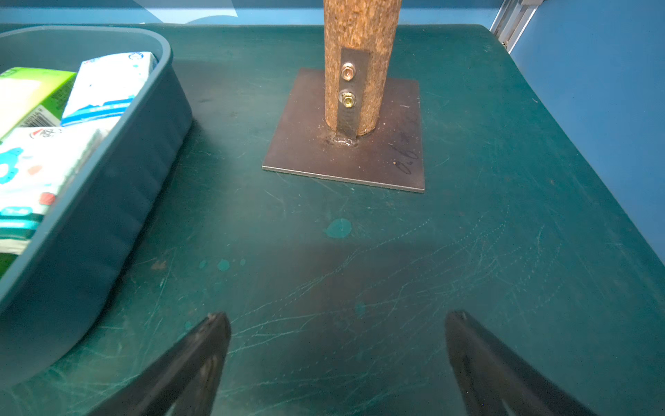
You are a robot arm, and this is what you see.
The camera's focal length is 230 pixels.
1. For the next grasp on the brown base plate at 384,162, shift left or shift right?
right
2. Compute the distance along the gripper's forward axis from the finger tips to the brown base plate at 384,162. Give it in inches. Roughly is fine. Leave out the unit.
6
